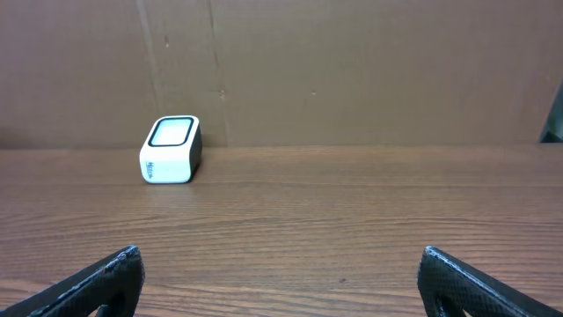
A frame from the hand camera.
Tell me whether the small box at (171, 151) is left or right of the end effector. Left
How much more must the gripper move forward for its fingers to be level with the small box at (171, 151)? 15.1 in
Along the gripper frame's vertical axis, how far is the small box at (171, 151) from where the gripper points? 4.9 in down
